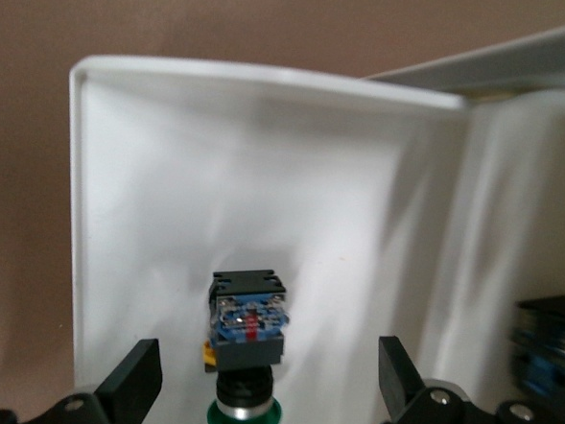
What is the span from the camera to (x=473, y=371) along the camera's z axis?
16.0 cm

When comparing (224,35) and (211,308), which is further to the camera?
(224,35)

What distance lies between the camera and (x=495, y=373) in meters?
0.16

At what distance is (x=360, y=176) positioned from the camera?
21.2 cm

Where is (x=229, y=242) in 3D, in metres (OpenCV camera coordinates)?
(-0.029, 0.017, 0.206)

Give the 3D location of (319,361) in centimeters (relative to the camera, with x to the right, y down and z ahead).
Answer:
(2.5, 9.8, 24.4)

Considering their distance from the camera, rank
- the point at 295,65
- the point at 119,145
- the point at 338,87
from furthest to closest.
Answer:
the point at 295,65, the point at 119,145, the point at 338,87

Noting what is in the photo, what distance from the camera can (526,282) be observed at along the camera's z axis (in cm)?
15.2

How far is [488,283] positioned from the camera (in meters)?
0.15

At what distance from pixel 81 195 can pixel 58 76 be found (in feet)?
0.35

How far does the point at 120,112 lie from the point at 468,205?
150mm

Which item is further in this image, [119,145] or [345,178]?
[345,178]

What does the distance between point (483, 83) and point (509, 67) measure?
1.1 cm

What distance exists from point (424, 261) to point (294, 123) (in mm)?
109

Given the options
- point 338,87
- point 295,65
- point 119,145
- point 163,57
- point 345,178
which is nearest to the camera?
point 338,87

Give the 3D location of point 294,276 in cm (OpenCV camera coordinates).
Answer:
(0.8, 3.9, 22.3)

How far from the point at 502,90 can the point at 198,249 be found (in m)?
0.16

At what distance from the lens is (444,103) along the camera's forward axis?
0.14m

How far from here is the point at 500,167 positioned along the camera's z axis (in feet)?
0.45

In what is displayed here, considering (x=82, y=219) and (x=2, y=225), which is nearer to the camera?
(x=82, y=219)

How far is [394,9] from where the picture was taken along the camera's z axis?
0.862 ft

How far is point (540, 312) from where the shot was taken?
5.72 inches
